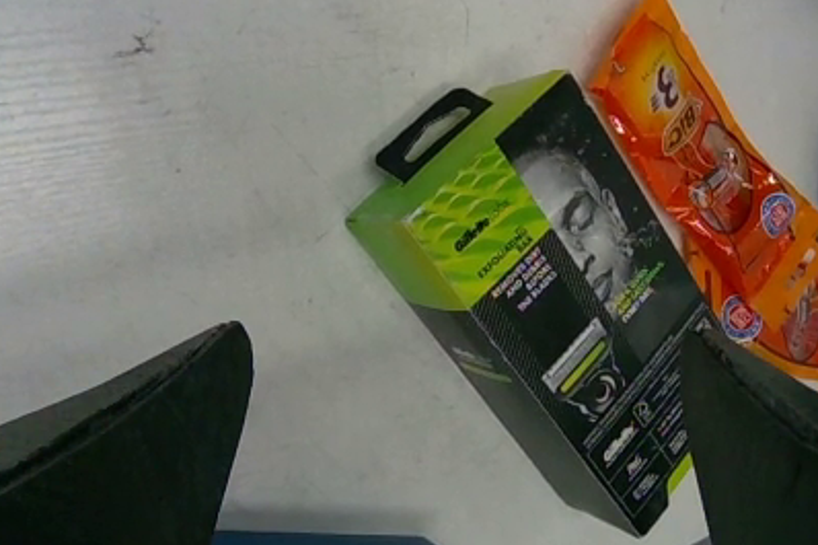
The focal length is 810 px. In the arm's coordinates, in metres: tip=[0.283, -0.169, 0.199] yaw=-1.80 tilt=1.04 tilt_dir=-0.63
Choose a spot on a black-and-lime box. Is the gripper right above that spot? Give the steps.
Black-and-lime box: pixel (521, 237)
Spot straight below the gripper: (216, 303)
Offset right in the picture ≈ 0.101 m
Offset up in the picture ≈ 0.027 m
Picture right, in the arm's axes = (cos(yaw), sin(yaw)) = (cos(-1.80), sin(-1.80)) = (-0.227, -0.974)
Picture up, in the arm's axes = (-sin(yaw), cos(yaw)) = (0.974, -0.227)
Move = offset right × picture right + offset up × picture up = 0.101 × (-0.227, -0.974) + 0.027 × (0.974, -0.227) = (0.003, -0.105) m
Target = tip + move = (0.283, -0.169) + (0.003, -0.105) = (0.286, -0.274) m
Distance to move = √(0.003² + (-0.105)²) = 0.105 m
Lined up (within 0.02 m)? 0.105 ≥ 0.02, so no
